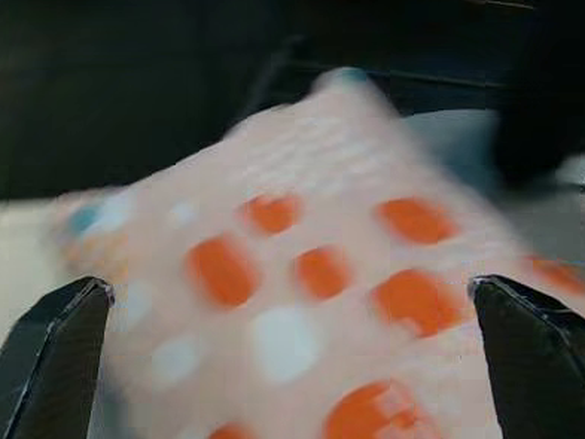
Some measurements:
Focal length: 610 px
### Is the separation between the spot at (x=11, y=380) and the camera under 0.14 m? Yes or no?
Yes

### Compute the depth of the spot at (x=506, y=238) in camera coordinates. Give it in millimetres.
I'd say 445 mm.

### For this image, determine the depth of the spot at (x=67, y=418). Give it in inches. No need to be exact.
It's 3 in away.

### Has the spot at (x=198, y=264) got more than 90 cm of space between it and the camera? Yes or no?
No

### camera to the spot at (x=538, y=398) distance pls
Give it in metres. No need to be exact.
It's about 0.09 m away.

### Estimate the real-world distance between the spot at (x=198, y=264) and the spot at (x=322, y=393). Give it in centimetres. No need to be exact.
Just about 15 cm.

